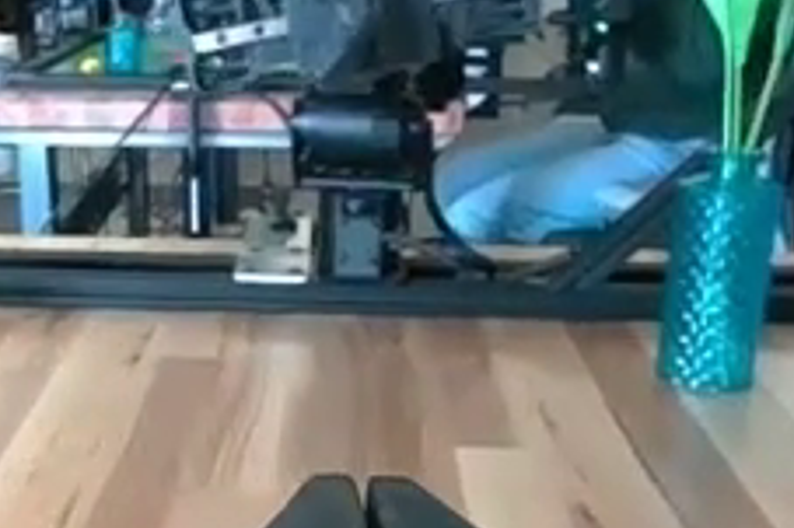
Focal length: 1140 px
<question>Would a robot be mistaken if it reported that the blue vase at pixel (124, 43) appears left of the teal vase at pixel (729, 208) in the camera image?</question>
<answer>no</answer>
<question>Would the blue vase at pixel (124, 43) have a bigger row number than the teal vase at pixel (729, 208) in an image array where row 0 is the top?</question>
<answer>no</answer>
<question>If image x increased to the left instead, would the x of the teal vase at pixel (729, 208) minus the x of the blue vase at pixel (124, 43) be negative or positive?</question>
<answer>negative</answer>
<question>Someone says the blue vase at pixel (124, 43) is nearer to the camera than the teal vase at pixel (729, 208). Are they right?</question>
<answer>no</answer>
